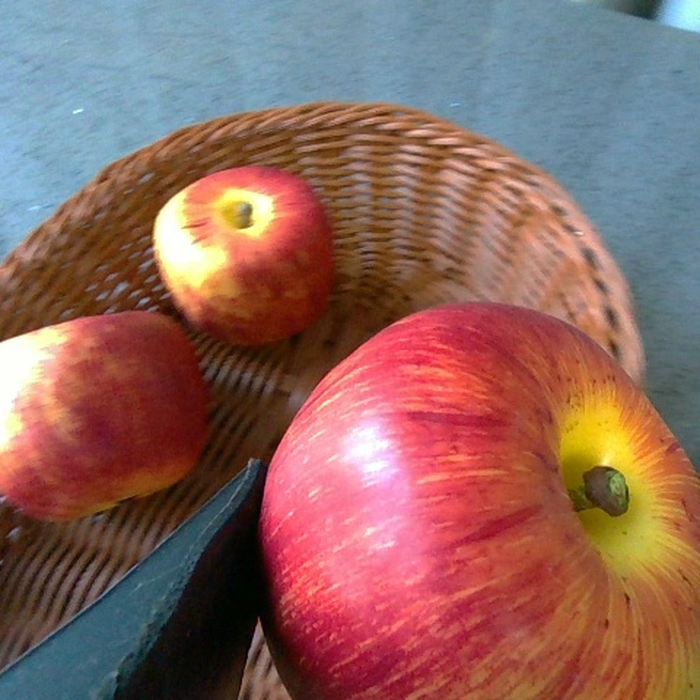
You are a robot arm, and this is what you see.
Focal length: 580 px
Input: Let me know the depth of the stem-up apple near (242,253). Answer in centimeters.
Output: 21 cm
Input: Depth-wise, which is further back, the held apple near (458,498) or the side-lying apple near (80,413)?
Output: The side-lying apple
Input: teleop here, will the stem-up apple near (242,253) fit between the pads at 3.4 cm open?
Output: No
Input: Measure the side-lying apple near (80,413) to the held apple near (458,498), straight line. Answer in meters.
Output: 0.15 m
